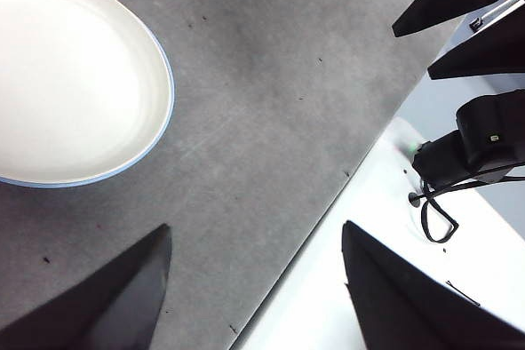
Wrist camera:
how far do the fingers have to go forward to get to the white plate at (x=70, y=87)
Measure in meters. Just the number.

0.21

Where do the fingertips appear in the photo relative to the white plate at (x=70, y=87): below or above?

below

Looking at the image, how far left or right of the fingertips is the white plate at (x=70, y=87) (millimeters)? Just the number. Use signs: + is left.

+152

